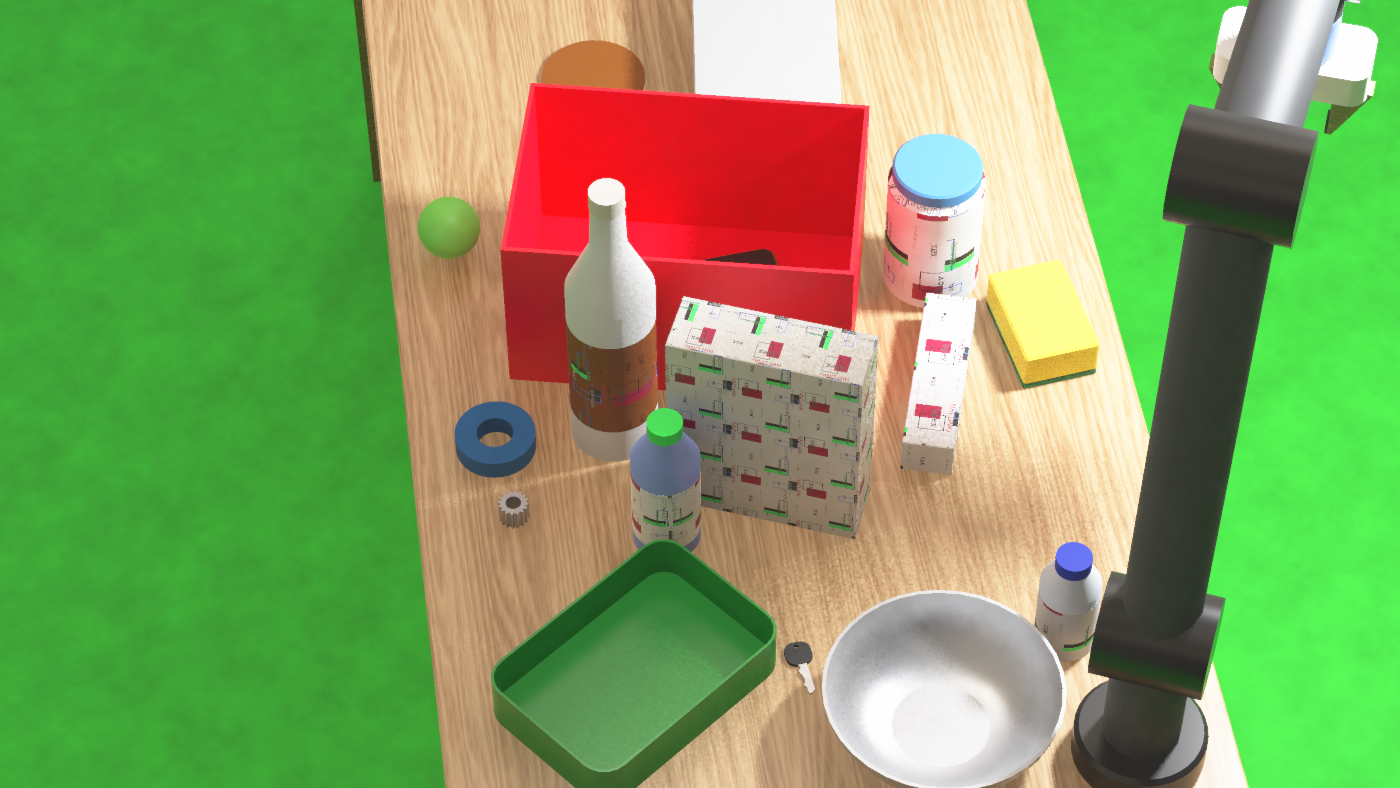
Operator: Find the depth of the tray at column 634, row 668. Answer in metres. Reply in plain English.
Robot: Its depth is about 2.87 metres.
Operator: Need the closer of the point at column 1222, row 567 and the sponge at column 1042, row 324 to the camera. Reply in plain English.
Robot: That would be the sponge at column 1042, row 324.
Operator: Check whether the distance from the camera to the bottle at column 666, row 483 is below 5 metres. True or false?
Robot: True.
Operator: What depth would a depth sensor at the camera report for the point at column 389, row 350, in metres? Reply in plain English.
Robot: That's 4.13 metres.
Operator: I want the depth gap: how far behind the point at column 725, row 368 is the point at column 1368, row 177, in metres? Reply in plain English.
Robot: The point at column 1368, row 177 is 1.48 metres farther back.
Operator: Checking: how far is the point at column 962, row 740 from my camera right now, in metres? Reply in plain English.
Robot: Approximately 2.82 metres.
